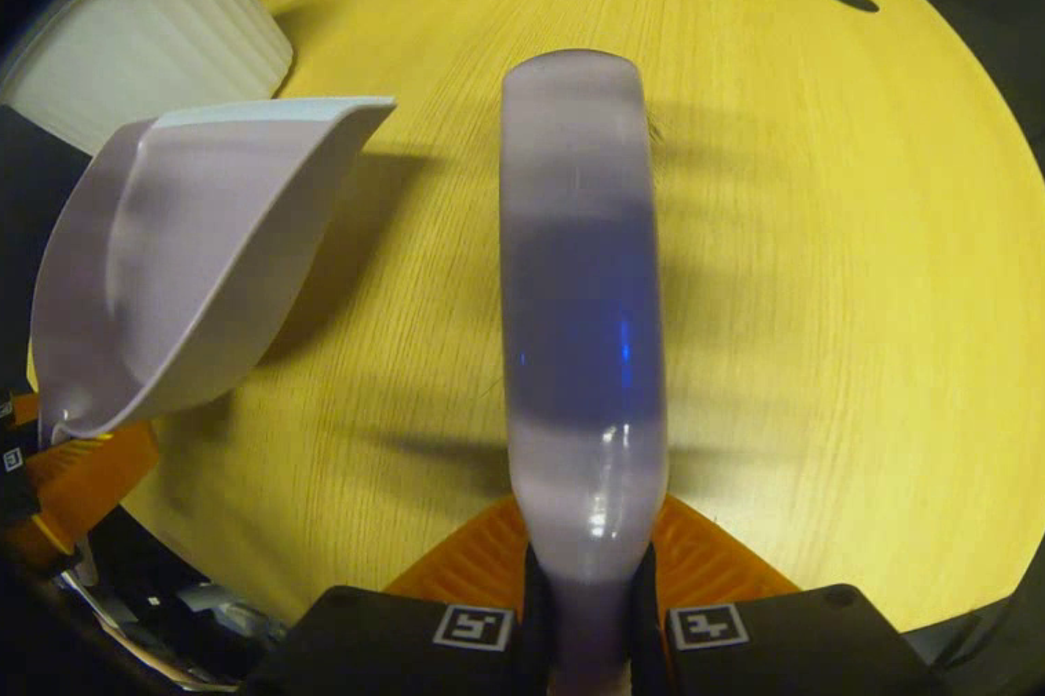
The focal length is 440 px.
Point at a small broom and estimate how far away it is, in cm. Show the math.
Pixel: (578, 297)
Endpoints: (508, 429), (665, 422)
Apparent size = √((665 - 508)² + (429 - 422)²) = 157 px
Real size ≈ 3.5 cm
Depth = focal length · real size / apparent size = 440 · 3.5 / 157 = 9.8 cm
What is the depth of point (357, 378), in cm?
17.0
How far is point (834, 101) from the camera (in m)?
0.182
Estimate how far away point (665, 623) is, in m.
0.065
